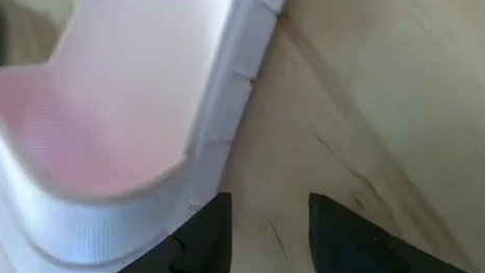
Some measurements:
[request] State the distance between the gripper fingertips and the pink slide at [104, 124]. Report lengths in cm. A rough figure will do. Answer in JSON.
[reply] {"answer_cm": 9}
